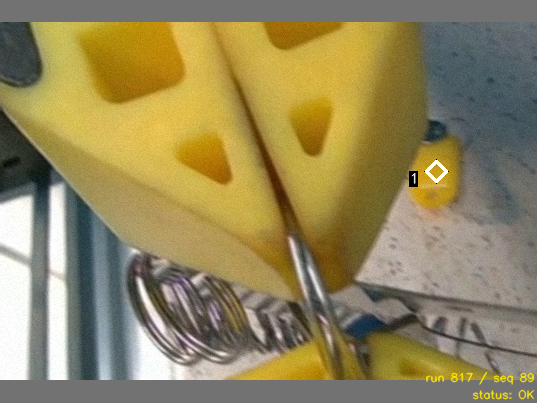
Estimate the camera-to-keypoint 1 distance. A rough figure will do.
about 31 centimetres
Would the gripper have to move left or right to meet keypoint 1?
right
